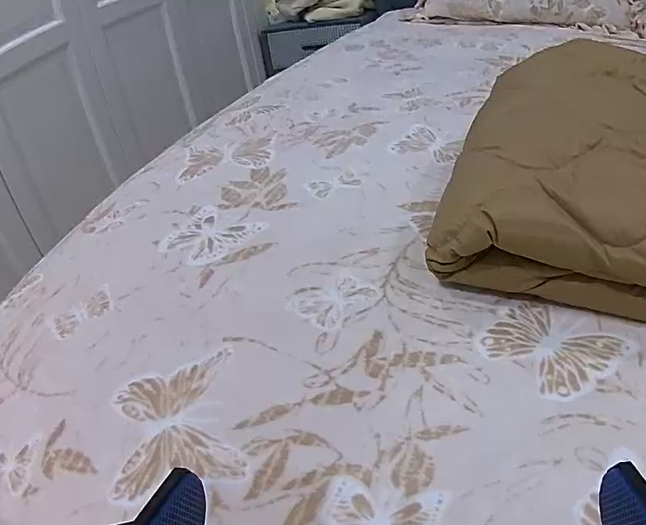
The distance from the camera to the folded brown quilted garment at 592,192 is 30.5 cm.
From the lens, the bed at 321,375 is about 33.0 cm away.
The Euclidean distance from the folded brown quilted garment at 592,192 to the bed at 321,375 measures 22.7 cm.
